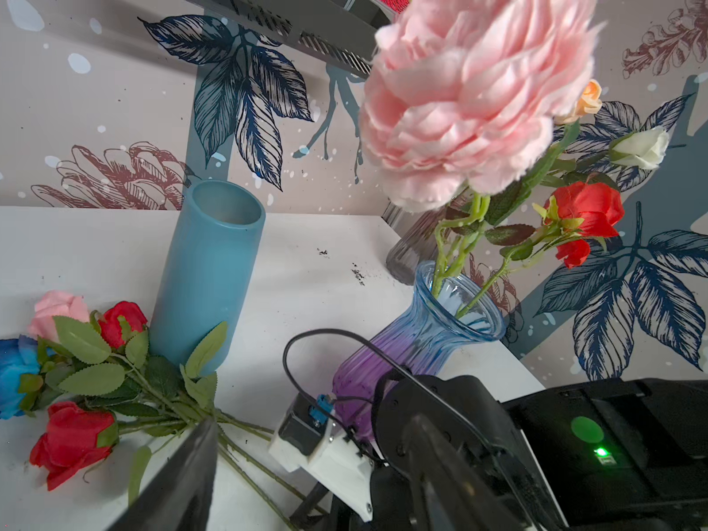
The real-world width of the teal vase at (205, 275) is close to 3.2 inches.
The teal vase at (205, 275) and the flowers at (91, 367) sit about 5.6 inches from each other.
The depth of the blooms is 9.8 inches.
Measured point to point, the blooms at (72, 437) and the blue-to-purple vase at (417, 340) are 12.8 inches apart.
